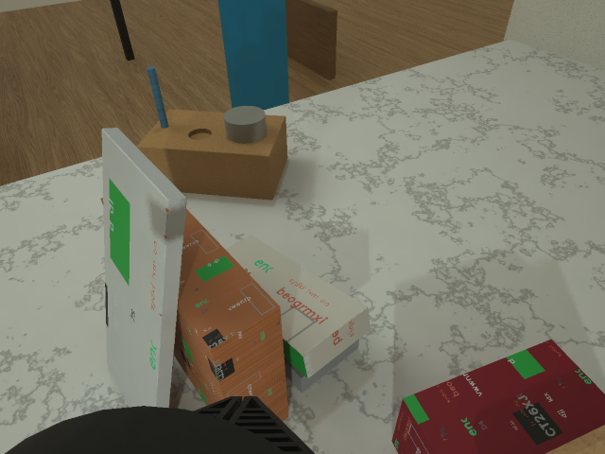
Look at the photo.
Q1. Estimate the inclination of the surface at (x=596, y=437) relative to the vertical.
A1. Approx. 48 deg

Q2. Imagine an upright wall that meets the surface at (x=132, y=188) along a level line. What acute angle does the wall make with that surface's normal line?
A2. Approx. 74 deg

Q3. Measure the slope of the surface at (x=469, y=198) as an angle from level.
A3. Approx. 0 deg

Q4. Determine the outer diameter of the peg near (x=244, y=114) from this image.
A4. Approx. 40 millimetres

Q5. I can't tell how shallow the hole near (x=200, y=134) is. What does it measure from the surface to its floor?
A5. Approx. 5 millimetres

